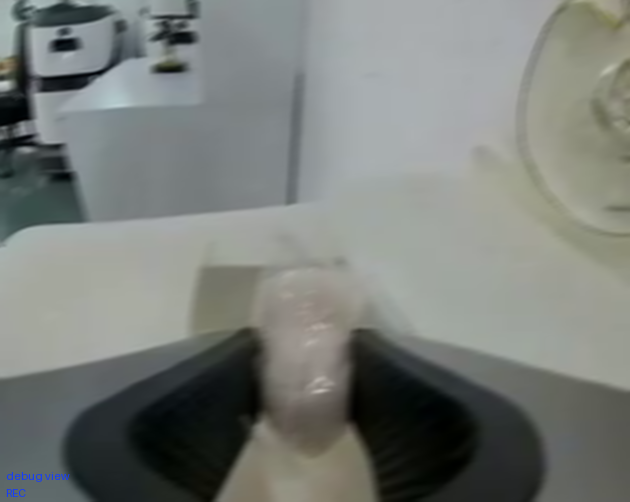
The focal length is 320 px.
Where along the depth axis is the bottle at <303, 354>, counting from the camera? About 10.5 cm from the camera.
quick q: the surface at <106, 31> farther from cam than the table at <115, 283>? Yes
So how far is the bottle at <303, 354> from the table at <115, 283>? It's about 21.9 cm.
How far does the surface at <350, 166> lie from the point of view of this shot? The camera is 57.0 cm from the surface at <350, 166>.
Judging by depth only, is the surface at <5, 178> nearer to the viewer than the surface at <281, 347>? No
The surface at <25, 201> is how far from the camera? Approximately 156.1 cm.
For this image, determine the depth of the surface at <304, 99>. 75.1 cm.
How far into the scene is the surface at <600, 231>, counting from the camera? Looks like 15.0 cm.
